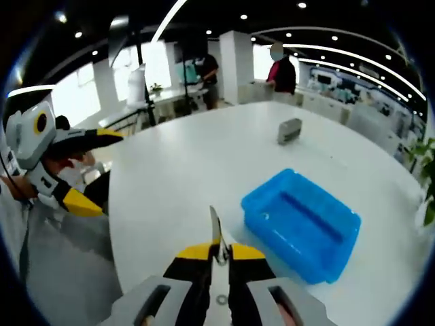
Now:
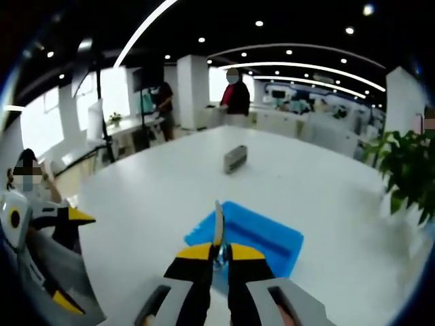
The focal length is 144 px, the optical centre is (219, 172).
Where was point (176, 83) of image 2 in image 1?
[219, 58]
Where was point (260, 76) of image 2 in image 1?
[306, 59]
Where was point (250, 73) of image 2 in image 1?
[295, 55]
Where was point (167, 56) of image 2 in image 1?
[208, 31]
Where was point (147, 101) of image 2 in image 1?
[191, 72]
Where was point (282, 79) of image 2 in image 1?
[328, 65]
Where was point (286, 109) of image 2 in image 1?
[331, 96]
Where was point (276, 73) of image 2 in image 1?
[322, 57]
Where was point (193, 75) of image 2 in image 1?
[236, 51]
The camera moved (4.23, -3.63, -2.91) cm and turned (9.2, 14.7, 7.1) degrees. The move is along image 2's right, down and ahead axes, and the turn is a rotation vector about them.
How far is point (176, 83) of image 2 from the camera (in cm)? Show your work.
In image 1: (219, 58)
Lens distortion: too large to triangulate
Depth ≈ 377.8 cm
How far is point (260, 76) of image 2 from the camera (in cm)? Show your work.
In image 1: (306, 59)
Lens distortion: too large to triangulate
Depth ≈ 470.4 cm
